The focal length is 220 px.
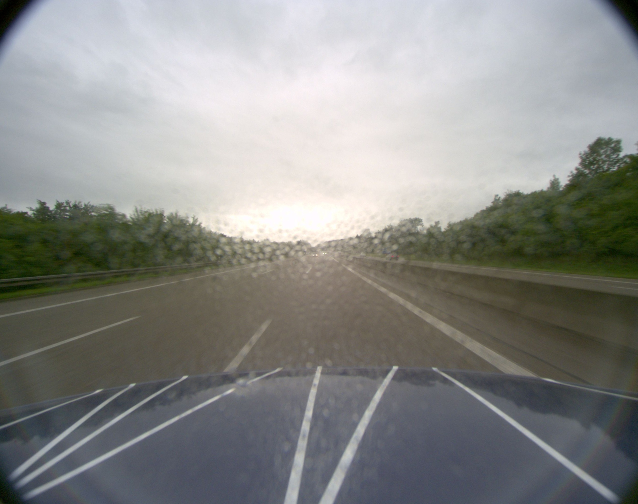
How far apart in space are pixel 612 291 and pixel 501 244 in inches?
1218

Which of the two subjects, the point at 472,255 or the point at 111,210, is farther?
the point at 472,255

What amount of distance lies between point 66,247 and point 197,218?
59.5ft

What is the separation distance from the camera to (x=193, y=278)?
52.0ft

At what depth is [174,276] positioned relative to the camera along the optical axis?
17728 millimetres

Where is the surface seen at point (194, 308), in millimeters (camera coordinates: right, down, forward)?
(-4016, 1723, 7124)

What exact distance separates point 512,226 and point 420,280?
35.5 metres

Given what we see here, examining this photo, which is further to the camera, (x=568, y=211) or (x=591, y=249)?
(x=568, y=211)

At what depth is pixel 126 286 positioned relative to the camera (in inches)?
502

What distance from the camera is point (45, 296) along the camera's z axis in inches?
377

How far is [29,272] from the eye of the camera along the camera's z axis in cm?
1174

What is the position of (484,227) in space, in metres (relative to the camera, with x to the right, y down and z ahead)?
(29.92, -4.97, 40.88)

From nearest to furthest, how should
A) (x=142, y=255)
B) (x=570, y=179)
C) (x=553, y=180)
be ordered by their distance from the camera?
(x=142, y=255), (x=570, y=179), (x=553, y=180)

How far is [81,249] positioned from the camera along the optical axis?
14723mm

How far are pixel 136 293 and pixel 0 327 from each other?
4648 millimetres

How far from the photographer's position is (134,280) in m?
14.2

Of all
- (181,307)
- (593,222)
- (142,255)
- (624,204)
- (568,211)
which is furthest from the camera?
(568,211)

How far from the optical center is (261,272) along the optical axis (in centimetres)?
1942

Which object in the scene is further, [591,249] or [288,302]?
[591,249]

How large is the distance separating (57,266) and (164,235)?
10.7 m

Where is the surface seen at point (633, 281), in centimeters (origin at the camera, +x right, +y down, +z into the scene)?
(2123, 184, 1516)

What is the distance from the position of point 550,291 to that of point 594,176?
4412 centimetres

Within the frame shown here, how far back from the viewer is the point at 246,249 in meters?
51.3
